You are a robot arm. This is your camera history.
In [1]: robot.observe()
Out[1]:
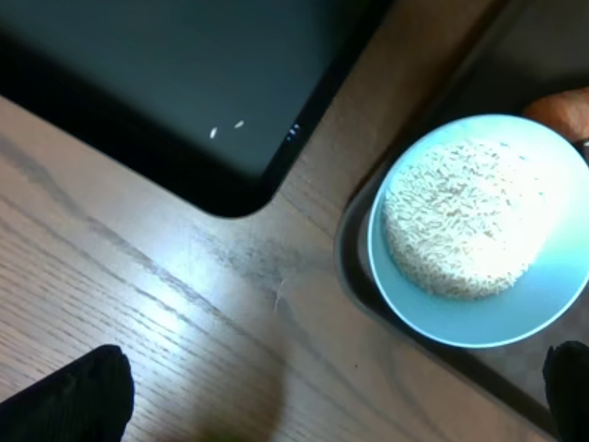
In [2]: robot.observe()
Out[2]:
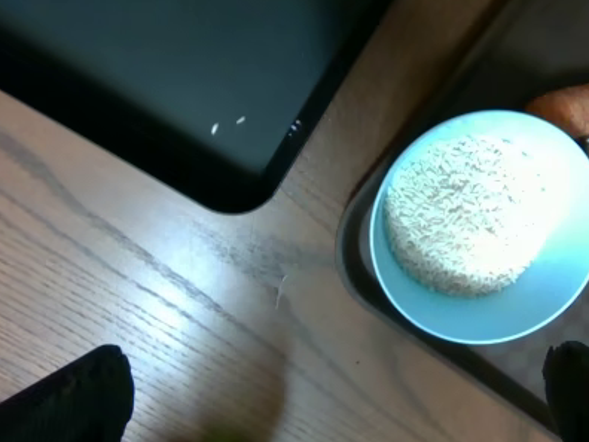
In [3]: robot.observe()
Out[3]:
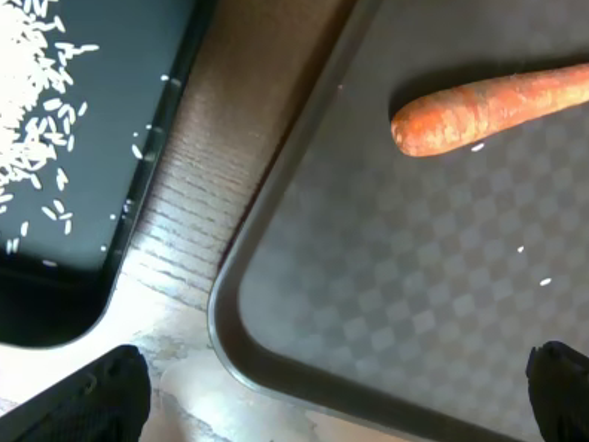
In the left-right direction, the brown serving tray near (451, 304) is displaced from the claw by 6.5 centimetres right.
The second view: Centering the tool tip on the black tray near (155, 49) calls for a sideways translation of 9.6 centimetres left.
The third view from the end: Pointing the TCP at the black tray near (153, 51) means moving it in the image up.
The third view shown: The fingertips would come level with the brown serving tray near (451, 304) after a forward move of 14.5 centimetres.
